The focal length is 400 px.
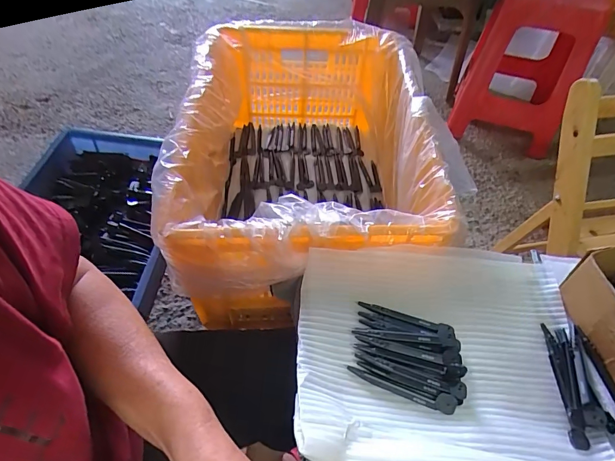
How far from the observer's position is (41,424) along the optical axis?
23.4cm

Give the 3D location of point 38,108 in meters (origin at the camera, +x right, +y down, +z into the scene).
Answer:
(-0.850, -0.388, 1.254)

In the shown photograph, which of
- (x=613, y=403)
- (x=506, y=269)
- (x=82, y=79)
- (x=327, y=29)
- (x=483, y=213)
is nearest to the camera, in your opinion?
(x=613, y=403)

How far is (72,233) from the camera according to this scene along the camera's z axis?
323 mm

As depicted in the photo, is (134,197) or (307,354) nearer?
(307,354)

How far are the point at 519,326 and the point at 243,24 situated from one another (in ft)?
1.939

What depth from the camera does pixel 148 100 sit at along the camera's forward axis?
1330 millimetres

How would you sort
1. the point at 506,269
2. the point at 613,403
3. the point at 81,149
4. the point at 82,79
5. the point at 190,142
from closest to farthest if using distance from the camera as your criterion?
1. the point at 613,403
2. the point at 506,269
3. the point at 190,142
4. the point at 81,149
5. the point at 82,79

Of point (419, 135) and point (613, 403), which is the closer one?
point (613, 403)

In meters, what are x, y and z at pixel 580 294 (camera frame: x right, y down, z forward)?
(0.268, 0.063, 0.387)

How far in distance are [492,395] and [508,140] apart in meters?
1.139

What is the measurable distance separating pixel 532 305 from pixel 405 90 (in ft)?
1.176

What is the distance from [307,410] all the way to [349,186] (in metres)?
0.485

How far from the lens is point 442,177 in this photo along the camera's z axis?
0.484 m

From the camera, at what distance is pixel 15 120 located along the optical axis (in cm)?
122.5

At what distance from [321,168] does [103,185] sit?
0.403 m

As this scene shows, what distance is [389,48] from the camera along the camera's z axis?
0.667 meters

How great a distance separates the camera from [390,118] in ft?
2.160

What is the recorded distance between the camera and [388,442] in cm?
31.9

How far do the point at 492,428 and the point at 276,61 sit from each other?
0.620 meters

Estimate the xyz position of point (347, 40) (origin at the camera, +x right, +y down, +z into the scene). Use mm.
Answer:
(69, -328, 684)

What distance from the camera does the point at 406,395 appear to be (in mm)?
356

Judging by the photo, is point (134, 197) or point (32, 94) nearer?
point (134, 197)
